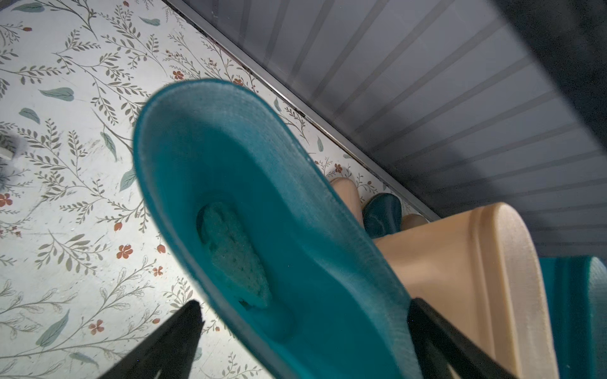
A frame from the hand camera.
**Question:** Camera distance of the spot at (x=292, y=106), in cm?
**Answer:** 41.3 cm.

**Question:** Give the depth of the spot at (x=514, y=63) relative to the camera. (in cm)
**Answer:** 25.3 cm.

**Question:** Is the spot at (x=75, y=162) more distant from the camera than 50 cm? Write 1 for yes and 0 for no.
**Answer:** 0

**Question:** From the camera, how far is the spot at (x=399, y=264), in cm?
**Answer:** 20.9 cm.

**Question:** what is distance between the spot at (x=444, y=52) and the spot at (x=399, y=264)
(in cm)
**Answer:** 26.1 cm.

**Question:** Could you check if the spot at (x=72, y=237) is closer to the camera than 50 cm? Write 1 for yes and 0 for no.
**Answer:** 1

